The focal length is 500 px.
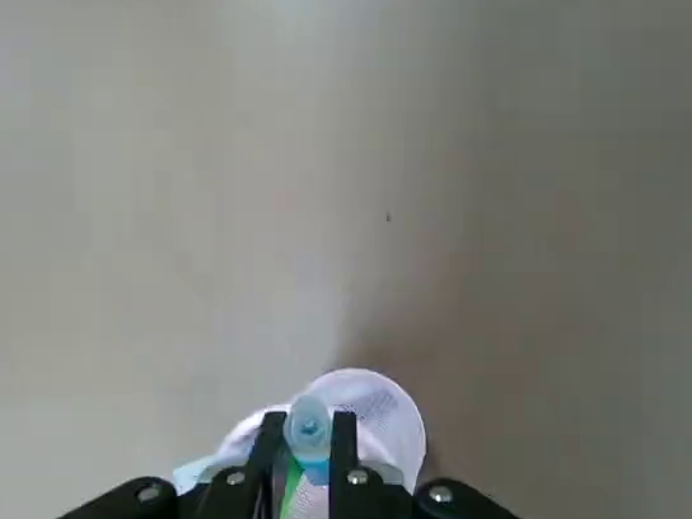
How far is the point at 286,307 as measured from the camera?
1.032 feet

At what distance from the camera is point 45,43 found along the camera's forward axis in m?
0.360

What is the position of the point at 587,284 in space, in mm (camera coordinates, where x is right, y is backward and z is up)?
(133, -274, -14)

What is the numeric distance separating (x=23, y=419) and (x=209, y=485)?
0.342m

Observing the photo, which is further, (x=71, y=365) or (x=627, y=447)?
(x=71, y=365)

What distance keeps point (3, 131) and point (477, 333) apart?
0.371m

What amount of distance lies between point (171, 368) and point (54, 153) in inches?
7.09

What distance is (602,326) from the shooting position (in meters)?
0.272

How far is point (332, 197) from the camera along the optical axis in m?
0.308

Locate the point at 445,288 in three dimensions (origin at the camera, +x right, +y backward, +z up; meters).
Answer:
(0.059, -0.291, -0.017)

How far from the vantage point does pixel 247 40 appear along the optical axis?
322mm

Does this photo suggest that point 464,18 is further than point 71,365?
No

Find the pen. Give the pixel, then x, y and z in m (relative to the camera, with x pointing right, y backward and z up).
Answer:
[309,433], at (-0.011, -0.145, -0.052)

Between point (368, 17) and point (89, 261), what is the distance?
0.251 metres

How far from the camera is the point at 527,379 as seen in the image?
0.280 metres

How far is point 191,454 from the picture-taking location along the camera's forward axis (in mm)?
329

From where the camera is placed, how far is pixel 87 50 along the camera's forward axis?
0.351 m
